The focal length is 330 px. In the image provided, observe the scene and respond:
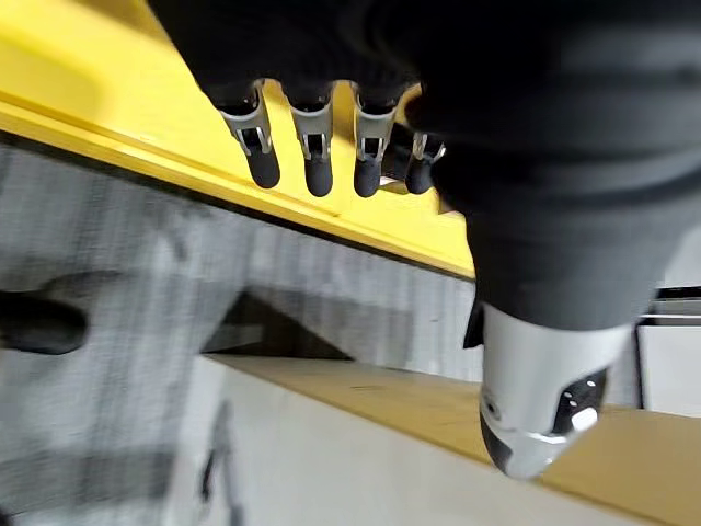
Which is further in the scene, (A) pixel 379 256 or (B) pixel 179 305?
(A) pixel 379 256

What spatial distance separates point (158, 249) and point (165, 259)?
0.02 metres

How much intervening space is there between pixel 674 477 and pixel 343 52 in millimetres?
218

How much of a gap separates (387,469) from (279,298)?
0.50 meters

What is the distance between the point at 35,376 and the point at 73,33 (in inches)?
16.47

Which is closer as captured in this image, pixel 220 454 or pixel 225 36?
pixel 225 36

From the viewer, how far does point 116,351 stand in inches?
18.70

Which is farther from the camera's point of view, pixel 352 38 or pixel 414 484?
pixel 414 484

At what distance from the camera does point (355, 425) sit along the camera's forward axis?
0.22m

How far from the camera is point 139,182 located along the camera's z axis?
21.34 inches

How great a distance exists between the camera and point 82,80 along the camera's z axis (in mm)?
350

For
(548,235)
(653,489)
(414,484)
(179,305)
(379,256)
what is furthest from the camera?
(379,256)

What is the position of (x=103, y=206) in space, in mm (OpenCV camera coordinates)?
(-405, -100, 512)

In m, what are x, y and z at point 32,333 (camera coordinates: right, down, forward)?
(-0.430, 0.083, 0.421)

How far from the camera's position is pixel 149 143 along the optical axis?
1.266ft

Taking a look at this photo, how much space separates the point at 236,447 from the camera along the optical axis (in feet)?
1.15

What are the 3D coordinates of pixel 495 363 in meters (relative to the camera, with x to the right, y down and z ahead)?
(0.031, 0.022, 0.077)

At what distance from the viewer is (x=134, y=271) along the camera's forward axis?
0.52m

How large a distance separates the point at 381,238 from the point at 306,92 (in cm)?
46.9

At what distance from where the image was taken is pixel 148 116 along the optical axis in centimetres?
38.6

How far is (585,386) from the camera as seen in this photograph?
0.07m

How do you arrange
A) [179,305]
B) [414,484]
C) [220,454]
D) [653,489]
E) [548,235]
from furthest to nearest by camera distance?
1. [179,305]
2. [220,454]
3. [414,484]
4. [653,489]
5. [548,235]

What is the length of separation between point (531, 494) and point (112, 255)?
0.60 metres
